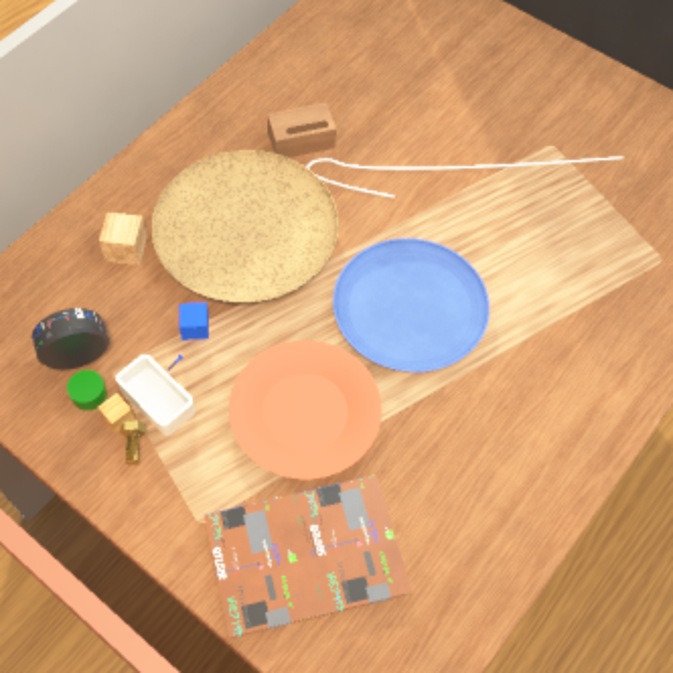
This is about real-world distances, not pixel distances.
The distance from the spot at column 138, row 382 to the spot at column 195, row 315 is 0.11m.
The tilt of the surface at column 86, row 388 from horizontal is 1°.
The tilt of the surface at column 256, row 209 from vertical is 90°.
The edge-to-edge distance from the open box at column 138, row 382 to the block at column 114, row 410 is 0.01m.
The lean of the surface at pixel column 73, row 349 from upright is 0°.
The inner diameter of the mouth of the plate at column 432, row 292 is 0.19m.
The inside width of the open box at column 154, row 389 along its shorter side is 0.04m.
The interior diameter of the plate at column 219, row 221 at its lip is 0.24m.
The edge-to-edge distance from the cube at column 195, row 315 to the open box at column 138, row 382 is 0.05m.
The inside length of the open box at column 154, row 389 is 0.08m.
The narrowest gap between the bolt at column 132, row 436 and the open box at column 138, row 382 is 0.01m.
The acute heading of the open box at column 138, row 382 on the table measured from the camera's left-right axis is 44°.
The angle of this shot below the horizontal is 60°.
